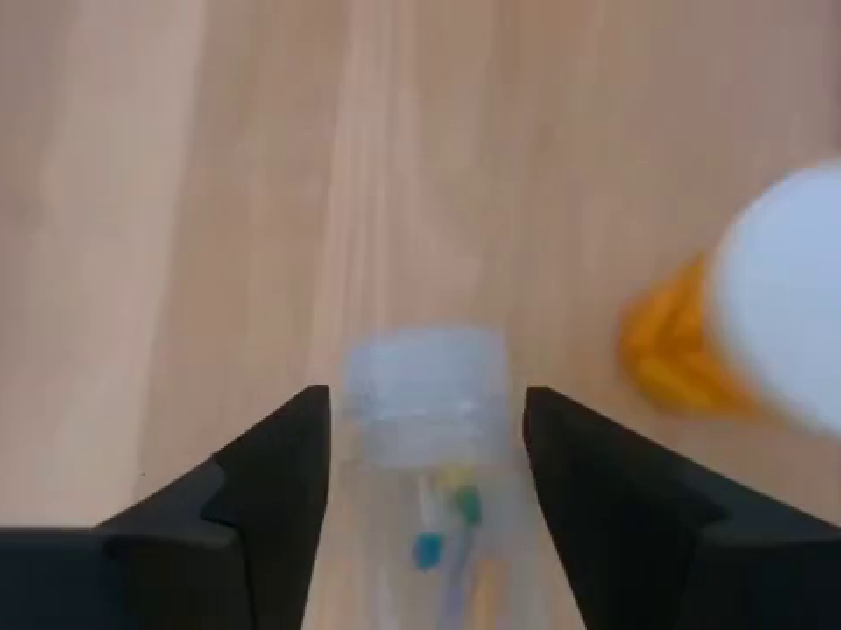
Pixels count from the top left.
Q: To widen the gap between the cap located at <421, 371> and the orange bottle located at <791, 315> by moving only the cap located at <421, 371>, should it be shoved right or left in the image?
A: left
Q: Which of the orange bottle located at <791, 315> or the cap located at <421, 371> could a straight wire from the camera reach only using the longer length?
A: the cap
Q: Scanning the image column by column from left to right, which do you reach first, the cap located at <421, 371> or the orange bottle located at <791, 315>?
A: the cap
